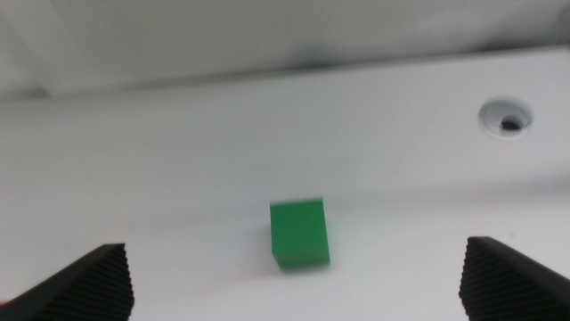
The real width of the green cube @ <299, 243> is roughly 5 cm.
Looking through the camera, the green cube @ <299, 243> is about 36 cm away.
